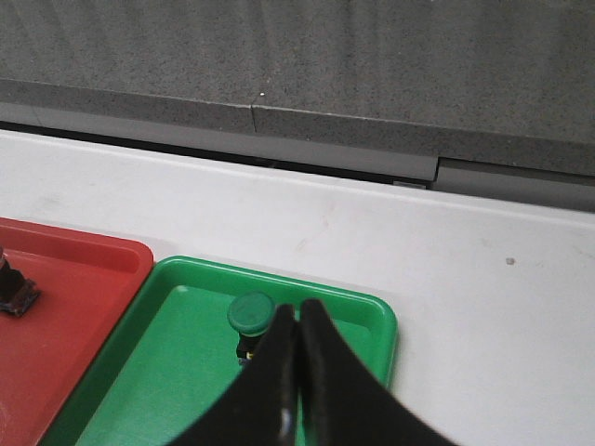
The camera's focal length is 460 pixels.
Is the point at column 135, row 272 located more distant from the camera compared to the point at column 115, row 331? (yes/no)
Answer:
yes
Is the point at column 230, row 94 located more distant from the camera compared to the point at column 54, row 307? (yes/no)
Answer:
yes
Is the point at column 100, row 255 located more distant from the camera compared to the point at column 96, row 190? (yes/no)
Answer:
no
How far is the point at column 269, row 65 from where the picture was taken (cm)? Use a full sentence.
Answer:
The point at column 269, row 65 appears at a camera distance of 62.1 cm.
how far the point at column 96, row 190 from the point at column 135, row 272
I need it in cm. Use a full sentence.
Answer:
The Euclidean distance from the point at column 96, row 190 to the point at column 135, row 272 measures 17.6 cm.
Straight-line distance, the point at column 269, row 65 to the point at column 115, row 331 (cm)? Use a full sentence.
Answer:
The point at column 115, row 331 lies at a distance from the point at column 269, row 65 of about 39.0 cm.
